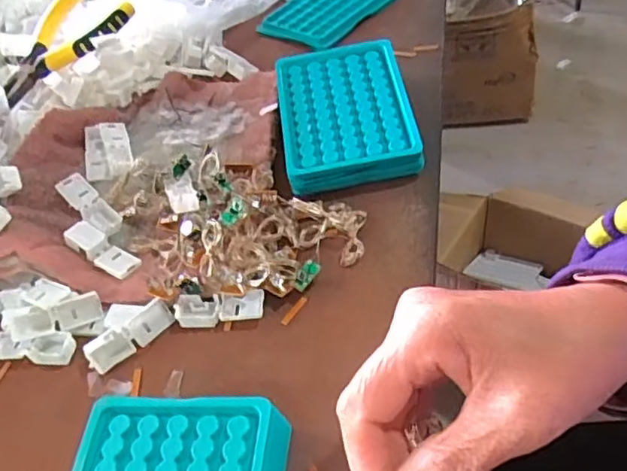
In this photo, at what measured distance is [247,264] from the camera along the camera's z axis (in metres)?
0.385

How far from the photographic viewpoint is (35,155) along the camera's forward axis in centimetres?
45.5

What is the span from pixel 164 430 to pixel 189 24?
0.372m

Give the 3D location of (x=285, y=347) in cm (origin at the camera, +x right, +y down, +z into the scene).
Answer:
(-1.7, 6.7, 35.9)

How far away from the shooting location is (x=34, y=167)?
0.449 meters

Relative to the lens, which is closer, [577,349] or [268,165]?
[577,349]

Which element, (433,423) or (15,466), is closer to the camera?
(433,423)

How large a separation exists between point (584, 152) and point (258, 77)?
112.2 cm

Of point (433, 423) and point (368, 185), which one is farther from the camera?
point (368, 185)

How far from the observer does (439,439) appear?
204 millimetres

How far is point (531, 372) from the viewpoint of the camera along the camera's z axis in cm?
20.1

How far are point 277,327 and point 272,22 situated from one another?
0.352 meters

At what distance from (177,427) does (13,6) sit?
57.9cm

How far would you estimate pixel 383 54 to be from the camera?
1.590 ft

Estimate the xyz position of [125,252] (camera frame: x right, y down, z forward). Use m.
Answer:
(-0.128, 0.012, 0.408)

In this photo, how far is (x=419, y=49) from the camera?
542mm

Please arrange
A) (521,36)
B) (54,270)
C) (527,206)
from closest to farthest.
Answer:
(54,270), (527,206), (521,36)

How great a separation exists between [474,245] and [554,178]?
0.351m

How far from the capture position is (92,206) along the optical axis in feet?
1.397

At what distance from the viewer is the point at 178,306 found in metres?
0.377

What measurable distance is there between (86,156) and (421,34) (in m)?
0.318

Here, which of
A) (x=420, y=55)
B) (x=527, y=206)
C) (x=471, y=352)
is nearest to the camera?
(x=471, y=352)

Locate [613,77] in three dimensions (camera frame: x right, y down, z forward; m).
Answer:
(0.829, -0.435, 1.652)
